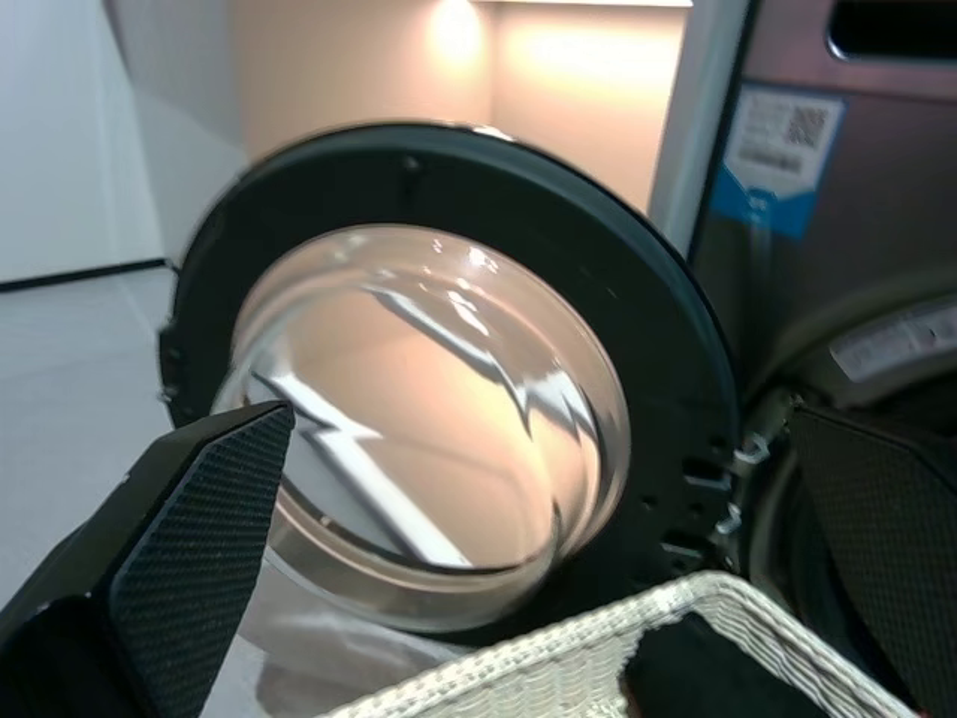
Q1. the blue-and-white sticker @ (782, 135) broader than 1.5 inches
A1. yep

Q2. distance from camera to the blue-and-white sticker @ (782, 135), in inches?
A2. 12.5 inches or so.

